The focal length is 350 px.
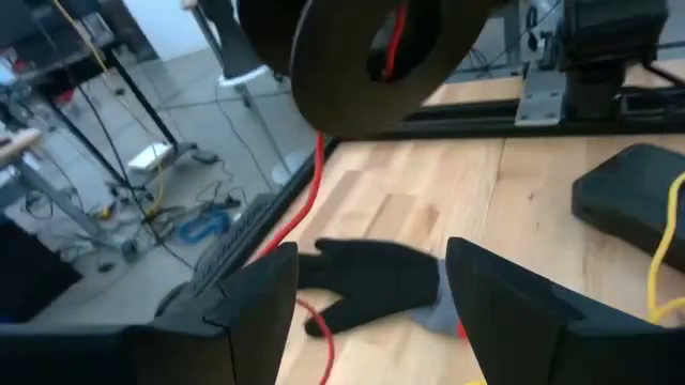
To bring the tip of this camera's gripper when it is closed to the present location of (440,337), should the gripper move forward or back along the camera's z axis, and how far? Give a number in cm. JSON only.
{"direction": "forward", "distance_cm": 18.3}

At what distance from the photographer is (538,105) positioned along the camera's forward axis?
1.491 ft

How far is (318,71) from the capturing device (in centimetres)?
8.7

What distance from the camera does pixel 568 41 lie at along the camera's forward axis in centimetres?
35.3

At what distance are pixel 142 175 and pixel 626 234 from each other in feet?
9.517

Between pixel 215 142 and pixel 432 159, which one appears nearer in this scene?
pixel 432 159

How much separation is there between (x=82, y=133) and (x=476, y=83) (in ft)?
8.693

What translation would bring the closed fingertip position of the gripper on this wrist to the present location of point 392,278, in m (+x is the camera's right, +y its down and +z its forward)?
(0.035, 0.061, 0.225)

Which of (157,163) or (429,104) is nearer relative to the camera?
(429,104)

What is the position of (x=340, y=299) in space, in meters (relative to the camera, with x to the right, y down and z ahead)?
(-0.004, 0.102, 0.340)

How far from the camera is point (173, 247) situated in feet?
6.317

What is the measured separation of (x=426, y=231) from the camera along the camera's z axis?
389 millimetres

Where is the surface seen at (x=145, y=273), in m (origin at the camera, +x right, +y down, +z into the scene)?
(-1.077, 0.417, 1.851)

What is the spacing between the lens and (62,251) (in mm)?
2132

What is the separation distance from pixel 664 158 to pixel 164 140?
3161 millimetres

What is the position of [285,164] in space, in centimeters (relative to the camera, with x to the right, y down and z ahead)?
(-37.0, -19.5, 214.0)

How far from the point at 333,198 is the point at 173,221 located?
195.1cm

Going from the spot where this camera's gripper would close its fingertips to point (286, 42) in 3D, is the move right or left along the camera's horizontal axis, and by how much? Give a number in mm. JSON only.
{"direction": "left", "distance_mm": 29}

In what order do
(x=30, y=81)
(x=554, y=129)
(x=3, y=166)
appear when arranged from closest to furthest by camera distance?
(x=554, y=129), (x=3, y=166), (x=30, y=81)

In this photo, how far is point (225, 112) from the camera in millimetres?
3449

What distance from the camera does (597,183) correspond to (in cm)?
31.2

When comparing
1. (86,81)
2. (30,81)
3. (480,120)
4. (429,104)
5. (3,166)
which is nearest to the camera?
(480,120)

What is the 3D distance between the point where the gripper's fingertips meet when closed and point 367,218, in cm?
32.9

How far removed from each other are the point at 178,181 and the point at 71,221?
696 mm

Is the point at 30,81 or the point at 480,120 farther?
the point at 30,81

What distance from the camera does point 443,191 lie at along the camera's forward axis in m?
0.430

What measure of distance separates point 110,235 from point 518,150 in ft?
8.247
